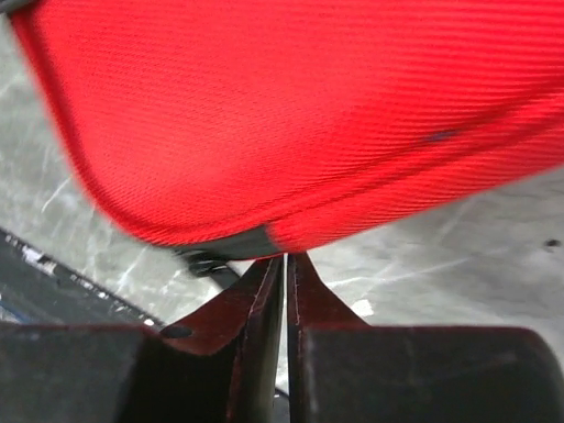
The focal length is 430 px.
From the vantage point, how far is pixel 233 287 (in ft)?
0.340

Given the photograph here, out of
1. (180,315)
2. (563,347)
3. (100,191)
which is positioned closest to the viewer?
(100,191)

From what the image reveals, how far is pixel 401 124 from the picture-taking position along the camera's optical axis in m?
0.085

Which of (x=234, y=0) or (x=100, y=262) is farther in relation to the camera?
(x=100, y=262)

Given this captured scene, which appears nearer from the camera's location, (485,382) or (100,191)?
(485,382)

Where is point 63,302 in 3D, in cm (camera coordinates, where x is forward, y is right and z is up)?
(30.4, -15.0, -6.3)

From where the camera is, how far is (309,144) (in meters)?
0.095

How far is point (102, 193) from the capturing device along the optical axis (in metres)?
0.122

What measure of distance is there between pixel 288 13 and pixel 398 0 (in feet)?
0.080

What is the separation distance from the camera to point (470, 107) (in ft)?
0.257

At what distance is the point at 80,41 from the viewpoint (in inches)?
4.69

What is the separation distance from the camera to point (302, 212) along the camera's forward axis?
102 millimetres

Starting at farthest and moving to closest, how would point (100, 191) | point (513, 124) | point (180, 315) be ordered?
1. point (180, 315)
2. point (100, 191)
3. point (513, 124)

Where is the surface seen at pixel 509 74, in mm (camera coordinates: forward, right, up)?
(74, 41, 24)

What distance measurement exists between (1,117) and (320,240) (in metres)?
0.262

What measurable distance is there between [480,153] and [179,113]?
2.78 inches

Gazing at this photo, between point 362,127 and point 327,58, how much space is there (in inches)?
0.66

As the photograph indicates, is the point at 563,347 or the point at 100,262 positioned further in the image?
the point at 100,262

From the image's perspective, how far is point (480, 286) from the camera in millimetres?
181

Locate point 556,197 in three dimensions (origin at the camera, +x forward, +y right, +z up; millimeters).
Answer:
(159, 105, 5)

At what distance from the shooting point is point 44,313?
31.5 centimetres

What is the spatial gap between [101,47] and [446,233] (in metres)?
0.145
